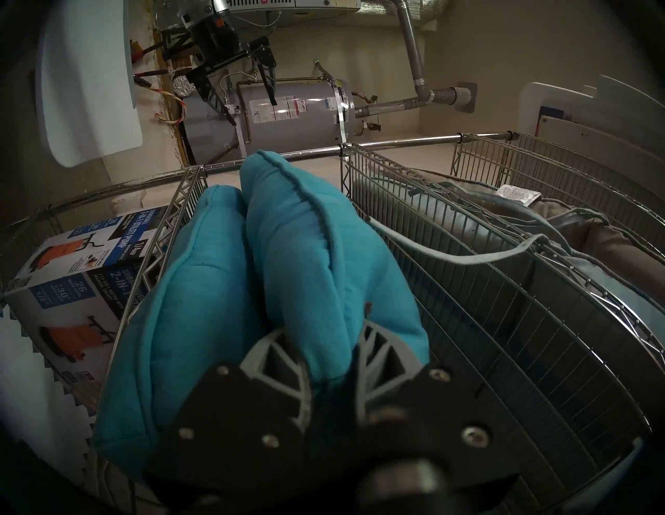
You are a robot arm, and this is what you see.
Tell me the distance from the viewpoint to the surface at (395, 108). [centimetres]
233.0 centimetres.

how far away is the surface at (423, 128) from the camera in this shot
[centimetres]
292.9 centimetres.

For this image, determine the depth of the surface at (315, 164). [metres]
2.150 metres.

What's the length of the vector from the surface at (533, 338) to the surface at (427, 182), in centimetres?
25.1 centimetres.

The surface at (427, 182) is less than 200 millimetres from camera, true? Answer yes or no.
No.

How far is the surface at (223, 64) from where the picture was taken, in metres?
0.362 metres.

